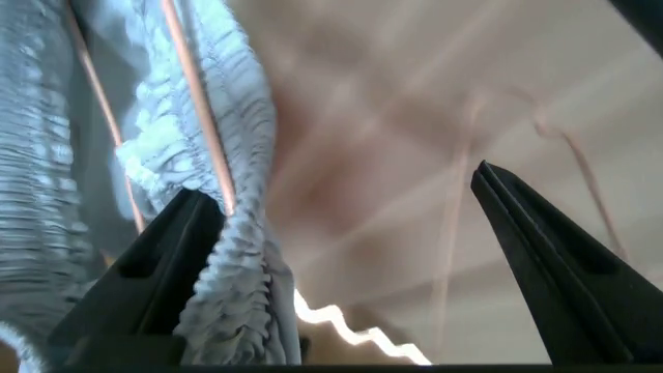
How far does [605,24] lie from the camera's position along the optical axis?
28.3cm

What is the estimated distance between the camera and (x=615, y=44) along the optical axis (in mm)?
294
